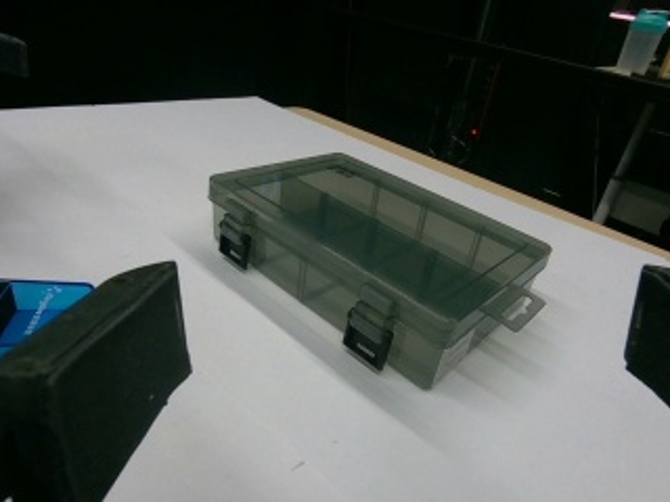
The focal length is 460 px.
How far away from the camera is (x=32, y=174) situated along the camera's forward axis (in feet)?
1.28

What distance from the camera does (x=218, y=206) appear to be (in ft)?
1.04

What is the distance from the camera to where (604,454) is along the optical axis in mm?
209

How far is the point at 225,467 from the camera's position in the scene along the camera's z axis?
185mm

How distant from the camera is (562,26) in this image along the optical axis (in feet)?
5.85

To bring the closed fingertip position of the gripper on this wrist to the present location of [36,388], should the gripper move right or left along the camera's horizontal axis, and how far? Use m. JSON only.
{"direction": "left", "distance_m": 0.051}

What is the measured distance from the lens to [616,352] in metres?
0.28

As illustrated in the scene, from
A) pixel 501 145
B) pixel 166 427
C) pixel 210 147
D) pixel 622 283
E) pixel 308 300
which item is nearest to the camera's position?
pixel 166 427

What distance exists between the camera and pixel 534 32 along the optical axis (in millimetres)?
1846

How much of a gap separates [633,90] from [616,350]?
967 millimetres

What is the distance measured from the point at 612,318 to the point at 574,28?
190.1 cm

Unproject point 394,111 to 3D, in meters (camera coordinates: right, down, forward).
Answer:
(0.264, -0.613, 1.989)

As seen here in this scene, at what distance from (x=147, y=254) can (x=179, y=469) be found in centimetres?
16.5

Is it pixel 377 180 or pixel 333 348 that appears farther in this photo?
pixel 377 180

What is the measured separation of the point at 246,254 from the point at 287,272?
3.4 centimetres

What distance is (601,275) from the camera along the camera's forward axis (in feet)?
1.18

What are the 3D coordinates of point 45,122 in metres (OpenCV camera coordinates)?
(-0.308, -0.138, 0.504)

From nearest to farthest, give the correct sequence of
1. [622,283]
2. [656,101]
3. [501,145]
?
[622,283]
[656,101]
[501,145]

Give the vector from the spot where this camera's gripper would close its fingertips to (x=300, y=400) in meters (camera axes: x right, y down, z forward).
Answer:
(-0.033, 0.065, 0.107)

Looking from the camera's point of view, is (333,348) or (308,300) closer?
(333,348)

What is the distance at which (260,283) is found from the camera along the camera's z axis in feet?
0.98

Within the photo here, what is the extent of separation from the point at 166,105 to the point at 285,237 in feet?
1.45

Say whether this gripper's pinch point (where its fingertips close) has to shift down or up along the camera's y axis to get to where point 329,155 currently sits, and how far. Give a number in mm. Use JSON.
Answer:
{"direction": "up", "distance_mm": 88}

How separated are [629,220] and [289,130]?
1439 millimetres

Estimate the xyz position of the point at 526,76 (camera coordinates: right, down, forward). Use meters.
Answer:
(0.809, -0.740, 1.864)

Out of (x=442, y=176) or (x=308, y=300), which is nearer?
(x=308, y=300)

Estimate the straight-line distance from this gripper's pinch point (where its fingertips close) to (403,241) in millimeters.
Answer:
183
